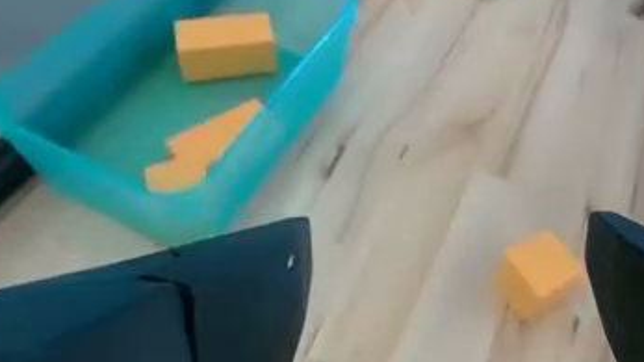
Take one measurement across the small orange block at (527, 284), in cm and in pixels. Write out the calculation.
Real size: about 4.4 cm
Endpoints: (506, 305), (566, 246)
Size in pixels = sqrt((566 - 506)^2 + (305 - 246)^2) = 84 px
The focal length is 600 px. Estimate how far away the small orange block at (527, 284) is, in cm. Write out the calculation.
Distance = focal length * real size / size in pixels = 600 * 4.4 / 84 = 31.4 cm
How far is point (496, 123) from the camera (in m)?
0.404
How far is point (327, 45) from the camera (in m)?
0.356
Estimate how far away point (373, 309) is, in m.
0.312
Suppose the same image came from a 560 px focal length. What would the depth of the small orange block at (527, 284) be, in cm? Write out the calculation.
Distance = focal length * real size / size in pixels = 560 * 4.4 / 84 = 29.3 cm
